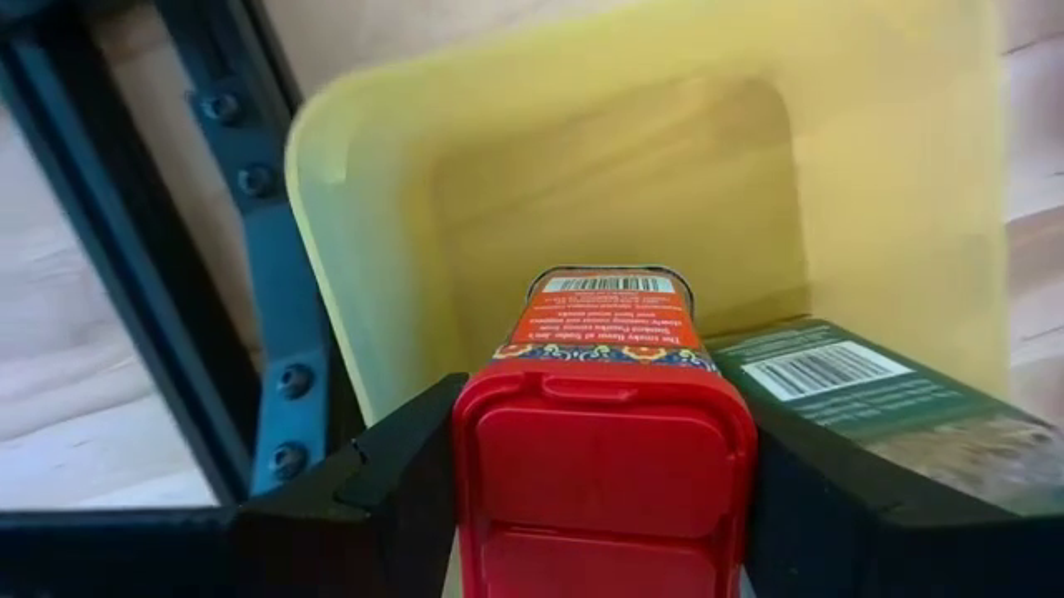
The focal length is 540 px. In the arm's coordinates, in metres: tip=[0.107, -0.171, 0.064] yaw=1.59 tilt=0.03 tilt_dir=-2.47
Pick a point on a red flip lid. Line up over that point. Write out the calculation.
Red flip lid: at (605, 462)
Where the gripper would land: (586, 397)
Error right in the image ≈ 0.001 m
Error up in the image ≈ 0.006 m (measured in the arm's xy plane; from this camera angle, the point appears below the landing spot)
Image right, in the arm's axes = (cos(yaw), sin(yaw)) = (cos(1.59), sin(1.59)) = (-0.019, 1.000)
Image up, in the arm's axes = (-sin(yaw), cos(yaw)) = (-1.000, -0.019)
Move = error right * image right + error up * image up = 0.001 * (-0.019, 1.000) + 0.006 * (-1.000, -0.019) = (-0.006, 0.001) m
Target = tip + move = (0.107, -0.171) + (-0.006, 0.001) = (0.101, -0.170) m
Distance to move = sqrt((-0.006)^2 + 0.001^2) = 0.006 m
Lined up already (within 0.02 m)? 0.006 < 0.02, so yes
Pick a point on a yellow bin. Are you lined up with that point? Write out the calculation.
Yellow bin: at (549, 115)
Where the gripper would land: (586, 397)
Error right in the image ≈ -0.008 m
Error up in the image ≈ 0.055 m
Image right, in the arm's axes = (cos(yaw), sin(yaw)) = (cos(1.59), sin(1.59)) = (-0.019, 1.000)
Image up, in the arm's axes = (-sin(yaw), cos(yaw)) = (-1.000, -0.019)
Move = error right * image right + error up * image up = -0.008 * (-0.019, 1.000) + 0.055 * (-1.000, -0.019) = (-0.055, -0.009) m
Target = tip + move = (0.107, -0.171) + (-0.055, -0.009) = (0.052, -0.180) m
Distance to move = sqrt((-0.055)^2 + (-0.009)^2) = 0.056 m
Lined up (within 0.02 m)? 0.056 >= 0.02, so no
